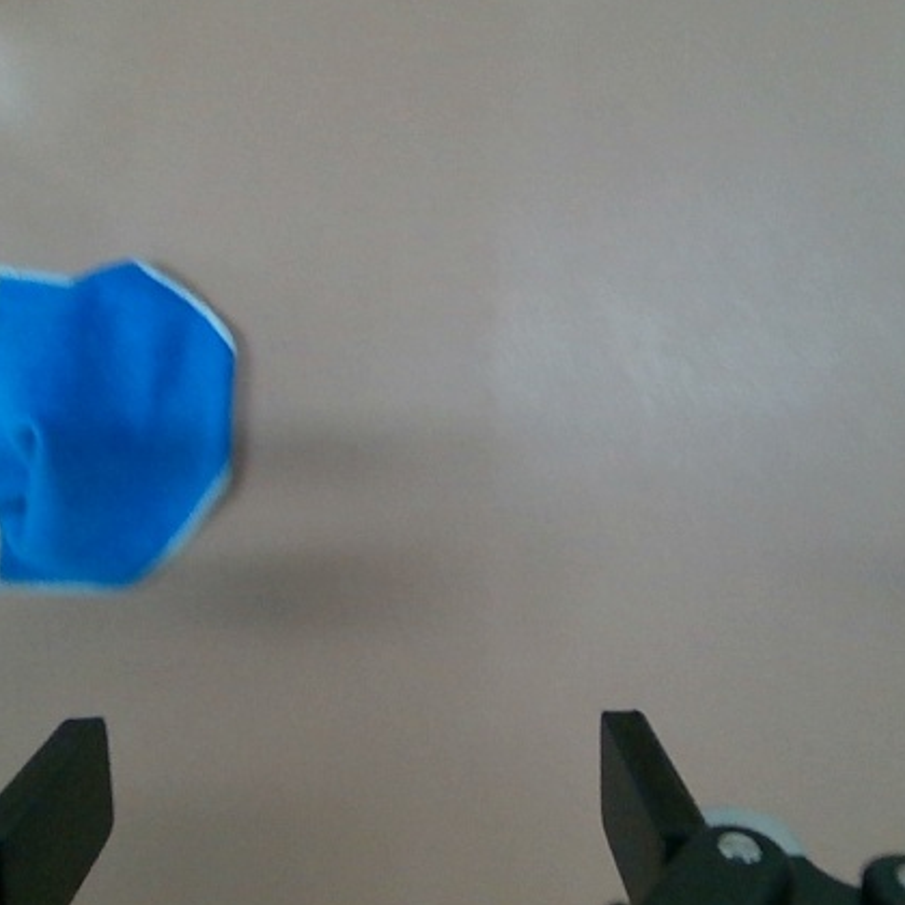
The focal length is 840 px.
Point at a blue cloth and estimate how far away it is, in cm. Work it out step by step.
Pixel: (87, 412)
Endpoints: (80, 279), (99, 587)
Size in the image = √((99 - 80)² + (587 - 279)²) = 309 px
Real size ≈ 17.7 cm
Distance from the camera = focal length × real size / size in the image = 840 × 17.7 / 309 = 48.1 cm
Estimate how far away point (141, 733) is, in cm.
49.4
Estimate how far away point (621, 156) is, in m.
0.460
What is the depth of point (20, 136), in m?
0.488
